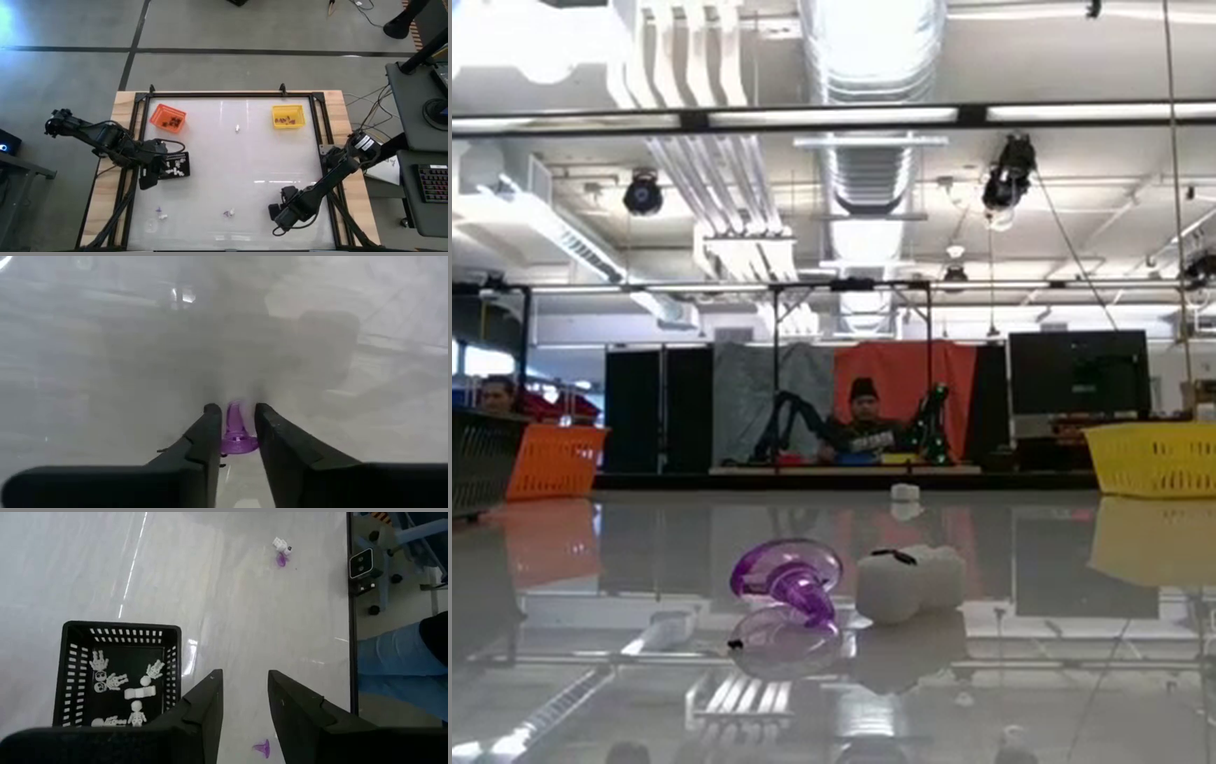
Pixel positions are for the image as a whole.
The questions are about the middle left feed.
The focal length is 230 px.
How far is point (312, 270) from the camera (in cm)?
8.9
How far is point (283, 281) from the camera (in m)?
0.090
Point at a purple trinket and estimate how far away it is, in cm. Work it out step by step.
Position in the image: (235, 435)
Edges: (233, 401), (240, 453)
Span in the image = √((240 - 233)² + (453 - 401)²) = 52 px
Actual span ≈ 2.6 cm
Distance = focal length · actual span / span in the image = 230 · 2.6 / 52 = 11.5 cm
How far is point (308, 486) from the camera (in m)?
0.061
